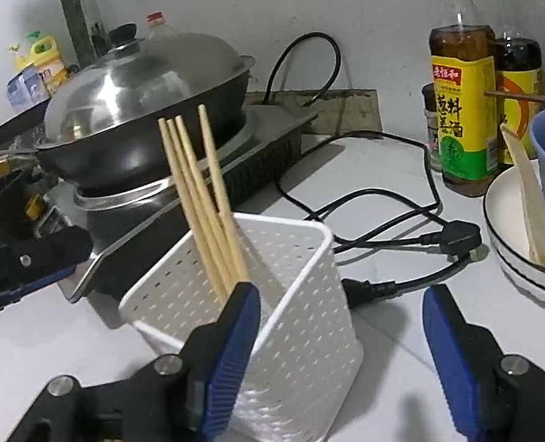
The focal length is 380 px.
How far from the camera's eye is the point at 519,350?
218mm

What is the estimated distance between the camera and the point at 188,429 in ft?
0.237

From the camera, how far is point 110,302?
0.411 meters

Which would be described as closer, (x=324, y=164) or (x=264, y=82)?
(x=324, y=164)

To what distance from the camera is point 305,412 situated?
0.198 m

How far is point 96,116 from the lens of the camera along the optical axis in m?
0.379

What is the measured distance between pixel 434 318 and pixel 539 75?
1.156 ft

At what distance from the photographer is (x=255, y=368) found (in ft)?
0.525

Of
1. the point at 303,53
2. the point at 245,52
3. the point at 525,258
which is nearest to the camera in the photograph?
the point at 525,258

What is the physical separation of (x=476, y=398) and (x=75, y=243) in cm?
17.9

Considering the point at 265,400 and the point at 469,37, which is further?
the point at 469,37

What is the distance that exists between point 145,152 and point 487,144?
0.358 meters

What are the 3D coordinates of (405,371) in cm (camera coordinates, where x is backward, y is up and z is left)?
(-24.3, -10.8, -8.9)

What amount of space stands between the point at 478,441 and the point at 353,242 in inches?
11.34

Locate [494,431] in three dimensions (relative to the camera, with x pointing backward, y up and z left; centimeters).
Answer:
(-6.1, -4.5, -4.3)

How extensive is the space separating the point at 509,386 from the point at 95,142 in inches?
15.49

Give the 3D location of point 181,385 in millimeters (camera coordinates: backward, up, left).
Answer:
(-81, -38, 22)

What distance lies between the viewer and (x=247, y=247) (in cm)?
25.9

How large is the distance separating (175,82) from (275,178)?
0.651ft

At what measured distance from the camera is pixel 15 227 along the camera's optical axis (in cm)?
53.0

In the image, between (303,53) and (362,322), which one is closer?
(362,322)

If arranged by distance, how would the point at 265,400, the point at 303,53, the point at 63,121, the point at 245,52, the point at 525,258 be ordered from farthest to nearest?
the point at 245,52 → the point at 303,53 → the point at 63,121 → the point at 525,258 → the point at 265,400

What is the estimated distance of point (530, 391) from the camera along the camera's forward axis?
61 mm
